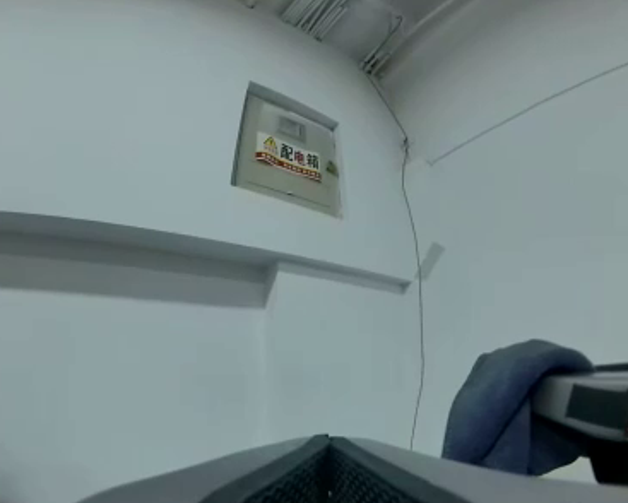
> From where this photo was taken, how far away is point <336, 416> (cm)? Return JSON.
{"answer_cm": 78.7}
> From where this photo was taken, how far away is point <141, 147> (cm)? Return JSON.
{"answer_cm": 69.1}
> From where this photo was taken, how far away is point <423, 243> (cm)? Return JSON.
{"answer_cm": 121.1}
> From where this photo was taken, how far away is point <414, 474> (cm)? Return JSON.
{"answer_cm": 5.8}
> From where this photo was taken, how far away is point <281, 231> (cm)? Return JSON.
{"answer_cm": 85.8}
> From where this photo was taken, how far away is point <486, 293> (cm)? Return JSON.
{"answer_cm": 94.1}
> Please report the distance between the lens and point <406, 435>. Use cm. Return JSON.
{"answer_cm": 93.2}
